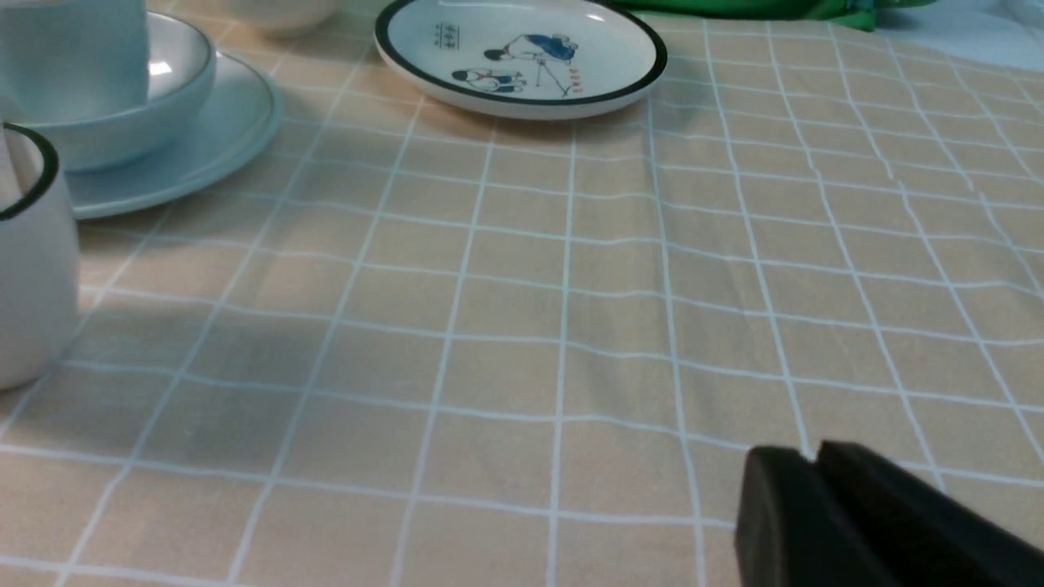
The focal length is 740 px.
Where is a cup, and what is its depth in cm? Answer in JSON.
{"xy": [37, 225], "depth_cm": 23.4}
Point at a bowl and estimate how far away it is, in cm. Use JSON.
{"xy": [99, 143], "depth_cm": 32.2}
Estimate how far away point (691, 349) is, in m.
0.318
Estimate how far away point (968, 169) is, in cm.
45.4
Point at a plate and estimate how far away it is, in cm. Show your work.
Pixel: (534, 59)
Endpoints: (385, 59), (665, 59)
Size in pixels = 665 − 385 = 280 px
True size ≈ 17.6 cm
Depth = focal length × true size ÷ size in pixels = 740 × 17.6 ÷ 280 = 46.5 cm
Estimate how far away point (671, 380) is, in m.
0.303
